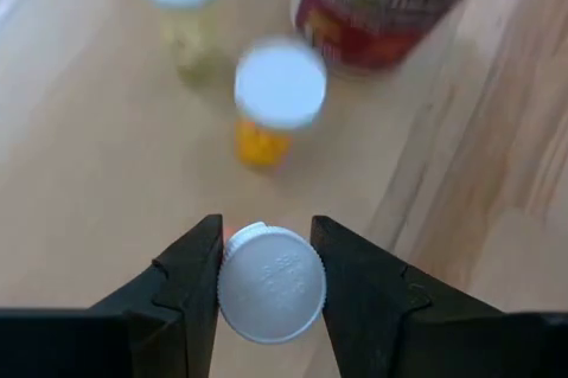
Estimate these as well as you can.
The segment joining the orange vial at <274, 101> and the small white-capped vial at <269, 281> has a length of 4.5 cm.
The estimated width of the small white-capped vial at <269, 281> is 2.3 cm.
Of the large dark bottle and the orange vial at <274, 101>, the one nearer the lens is the orange vial.
